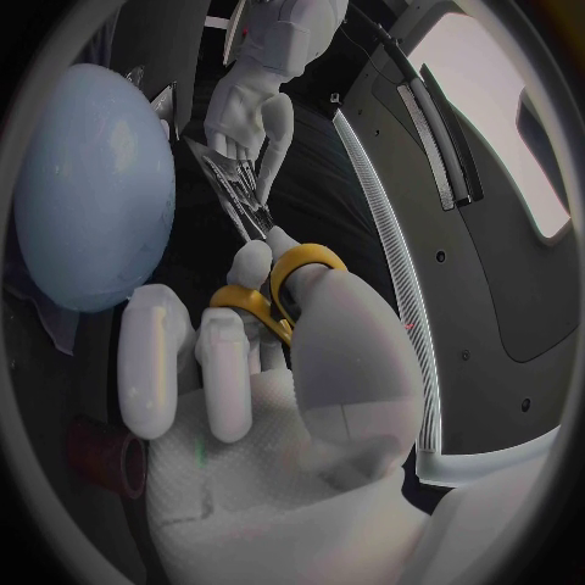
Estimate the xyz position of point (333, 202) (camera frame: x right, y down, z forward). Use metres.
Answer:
(0.377, -0.585, 1.245)

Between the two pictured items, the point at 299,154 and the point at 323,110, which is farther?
the point at 323,110

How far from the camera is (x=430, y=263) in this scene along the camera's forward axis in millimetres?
997

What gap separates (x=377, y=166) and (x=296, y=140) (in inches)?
36.13

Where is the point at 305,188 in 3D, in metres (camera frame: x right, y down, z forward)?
(0.132, -0.614, 1.122)

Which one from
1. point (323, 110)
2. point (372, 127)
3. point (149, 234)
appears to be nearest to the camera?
point (149, 234)

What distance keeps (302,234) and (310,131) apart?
1.406 meters

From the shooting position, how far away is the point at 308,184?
1162mm

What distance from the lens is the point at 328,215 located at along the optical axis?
1.153 meters

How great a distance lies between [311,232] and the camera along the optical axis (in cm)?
100.2

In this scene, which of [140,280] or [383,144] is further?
[383,144]

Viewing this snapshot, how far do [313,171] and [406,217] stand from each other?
0.894m

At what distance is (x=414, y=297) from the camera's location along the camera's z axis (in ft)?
3.664

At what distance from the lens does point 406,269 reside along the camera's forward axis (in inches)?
47.07

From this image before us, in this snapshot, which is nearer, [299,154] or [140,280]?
[140,280]

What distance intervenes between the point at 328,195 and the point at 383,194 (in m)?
0.686

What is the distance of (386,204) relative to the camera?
4.503 ft

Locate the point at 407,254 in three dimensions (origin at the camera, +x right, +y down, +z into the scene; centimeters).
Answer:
(104.1, -26.2, 118.9)

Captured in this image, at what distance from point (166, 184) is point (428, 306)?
1513 millimetres

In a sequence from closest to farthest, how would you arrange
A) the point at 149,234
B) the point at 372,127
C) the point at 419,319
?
1. the point at 149,234
2. the point at 419,319
3. the point at 372,127

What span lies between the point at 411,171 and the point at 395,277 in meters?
0.831

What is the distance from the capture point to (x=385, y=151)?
4.436 ft

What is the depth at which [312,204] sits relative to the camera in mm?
1101
